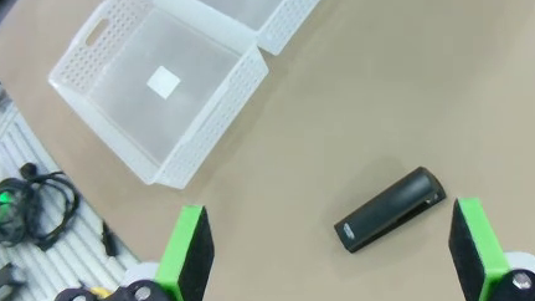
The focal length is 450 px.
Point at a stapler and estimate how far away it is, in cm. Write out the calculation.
Position in the image: (390, 209)
Edges: (340, 238), (438, 179)
Size in the image = √((438 - 340)² + (238 - 179)²) = 114 px
Real size ≈ 11.5 cm
Distance = focal length × real size / size in the image = 450 × 11.5 / 114 = 45.4 cm
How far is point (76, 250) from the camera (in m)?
0.70
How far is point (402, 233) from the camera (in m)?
0.46
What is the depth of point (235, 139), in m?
0.56
